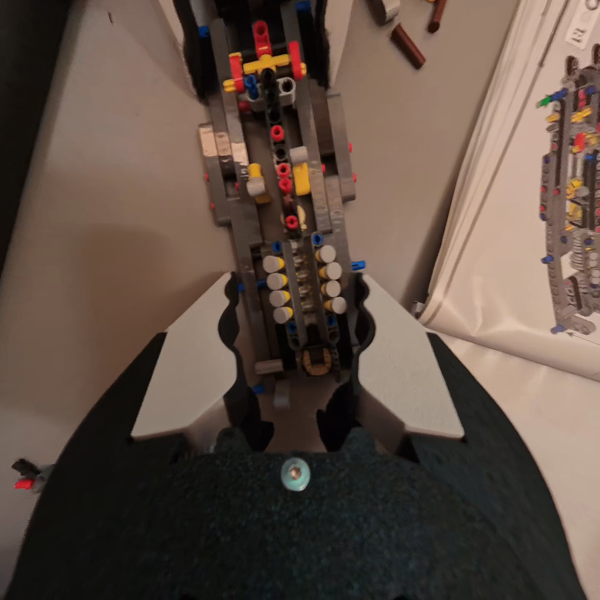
point 152,273 distance to camera (cm) = 15.0
point 92,301 or point 262,57 farther away = point 92,301
point 262,57 → the tan gear at 317,357 length (cm) = 15.9
shallower of point 29,455 and the tan gear at 317,357 = tan gear at 317,357
lens-to-point 112,129 distance (cm) = 14.2
point 507,227 distance to camera (cm) = 14.1
